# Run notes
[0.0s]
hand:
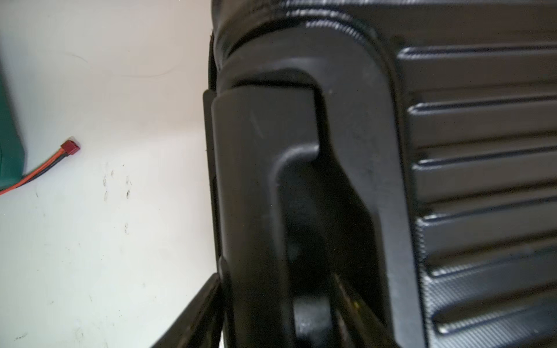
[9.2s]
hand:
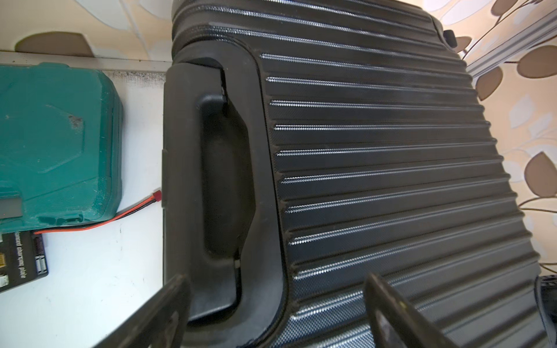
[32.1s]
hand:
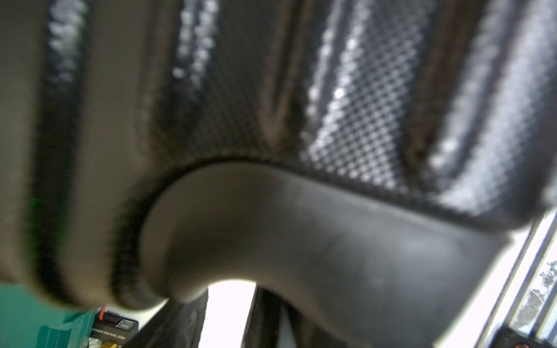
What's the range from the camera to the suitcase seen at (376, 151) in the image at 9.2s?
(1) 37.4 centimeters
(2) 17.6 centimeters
2

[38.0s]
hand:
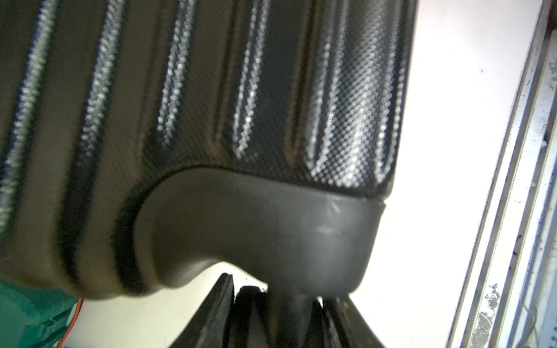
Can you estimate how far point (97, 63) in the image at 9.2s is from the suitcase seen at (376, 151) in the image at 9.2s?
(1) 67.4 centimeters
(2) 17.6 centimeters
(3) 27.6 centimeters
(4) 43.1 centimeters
4

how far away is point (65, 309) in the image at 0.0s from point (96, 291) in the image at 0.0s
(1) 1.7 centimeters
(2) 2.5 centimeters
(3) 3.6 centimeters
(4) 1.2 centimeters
3

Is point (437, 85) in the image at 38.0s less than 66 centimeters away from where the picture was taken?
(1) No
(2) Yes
2

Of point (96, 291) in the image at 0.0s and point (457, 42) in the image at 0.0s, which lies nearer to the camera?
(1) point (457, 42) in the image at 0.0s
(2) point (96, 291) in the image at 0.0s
1

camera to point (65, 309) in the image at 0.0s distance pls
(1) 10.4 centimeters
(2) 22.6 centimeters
2

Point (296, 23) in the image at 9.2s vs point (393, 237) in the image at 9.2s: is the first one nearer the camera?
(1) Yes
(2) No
2

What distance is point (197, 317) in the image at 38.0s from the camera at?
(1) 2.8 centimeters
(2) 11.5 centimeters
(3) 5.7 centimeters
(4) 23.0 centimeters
3

